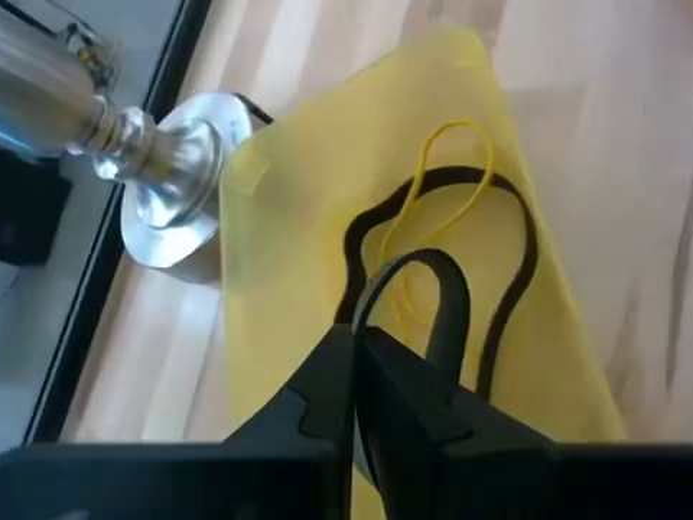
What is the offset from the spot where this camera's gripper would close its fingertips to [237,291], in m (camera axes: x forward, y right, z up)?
(0.093, -0.050, 0.006)

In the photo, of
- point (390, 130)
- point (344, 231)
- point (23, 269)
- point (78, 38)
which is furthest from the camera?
point (78, 38)

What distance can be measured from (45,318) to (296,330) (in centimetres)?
238.3

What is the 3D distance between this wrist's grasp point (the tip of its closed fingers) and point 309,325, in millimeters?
123

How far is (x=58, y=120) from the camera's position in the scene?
0.22 meters

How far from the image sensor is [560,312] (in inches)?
7.25

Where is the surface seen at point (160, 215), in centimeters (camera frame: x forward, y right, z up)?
(28.3, -11.5, 2.7)

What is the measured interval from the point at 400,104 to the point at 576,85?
0.08m

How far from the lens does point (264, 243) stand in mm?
231

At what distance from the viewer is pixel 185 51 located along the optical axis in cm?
40.1

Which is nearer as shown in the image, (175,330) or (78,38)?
(175,330)

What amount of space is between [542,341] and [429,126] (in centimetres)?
10.4

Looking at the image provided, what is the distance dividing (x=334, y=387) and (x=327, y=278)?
16.5 cm

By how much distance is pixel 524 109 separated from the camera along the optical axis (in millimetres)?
222

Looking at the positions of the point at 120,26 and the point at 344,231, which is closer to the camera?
the point at 344,231

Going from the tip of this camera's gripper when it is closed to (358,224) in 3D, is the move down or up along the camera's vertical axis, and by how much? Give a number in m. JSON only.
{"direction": "up", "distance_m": 0.038}

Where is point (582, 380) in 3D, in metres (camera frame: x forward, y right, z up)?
(0.175, 0.085, -0.044)

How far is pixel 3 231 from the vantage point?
2160mm

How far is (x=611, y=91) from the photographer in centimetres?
20.3

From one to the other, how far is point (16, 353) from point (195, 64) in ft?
7.91

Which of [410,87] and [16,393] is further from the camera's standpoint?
[16,393]

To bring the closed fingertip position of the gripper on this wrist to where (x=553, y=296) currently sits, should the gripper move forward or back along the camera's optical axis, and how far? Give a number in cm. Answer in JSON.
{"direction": "forward", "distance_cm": 7.7}

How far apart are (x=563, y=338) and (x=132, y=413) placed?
0.27 m

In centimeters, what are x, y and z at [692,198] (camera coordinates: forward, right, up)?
(17.6, 12.5, 2.2)

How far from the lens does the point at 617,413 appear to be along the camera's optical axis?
168 mm

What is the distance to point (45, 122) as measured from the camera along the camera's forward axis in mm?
215

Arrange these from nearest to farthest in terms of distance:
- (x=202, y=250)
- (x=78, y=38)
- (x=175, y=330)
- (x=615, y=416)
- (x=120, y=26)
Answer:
(x=615, y=416) → (x=202, y=250) → (x=175, y=330) → (x=120, y=26) → (x=78, y=38)
